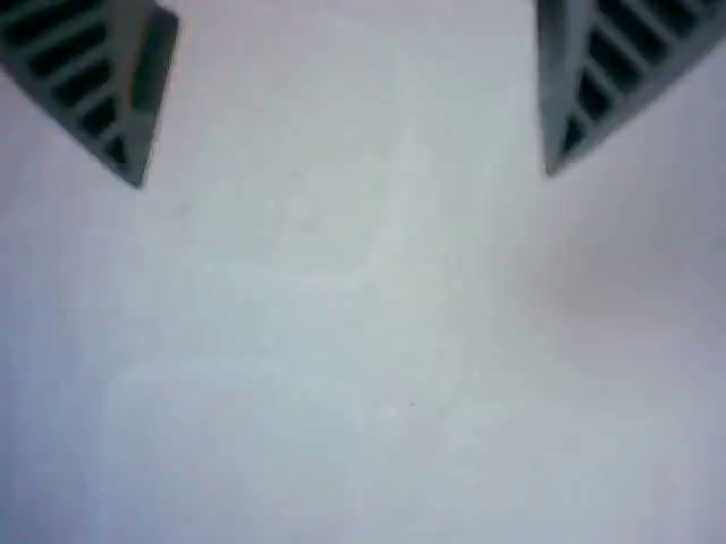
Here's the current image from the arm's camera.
how far away is the white paper sheet at 363,375 from the camera in this shot
Give it in m. Reply in plain English.
About 0.221 m.

Quick one: depth of pixel 627,521 (m)? Reply in plain English.
About 0.214 m.

the depth at pixel 407,265 (m)? Reply in plain English.
I'd say 0.224 m.

How far away from the viewer does pixel 428,329 sit (m)? Reply in plain English.
That's 0.221 m.

Estimate the distance between the camera and pixel 117,193. Give it in m. Reply in plain English.
Its depth is about 0.229 m.

Could you estimate how far pixel 415,398 is from the camera (m)? Reply in plain English.
It's about 0.220 m away.

Distance of pixel 398,252 from camera < 0.4 m? Yes or no?
yes

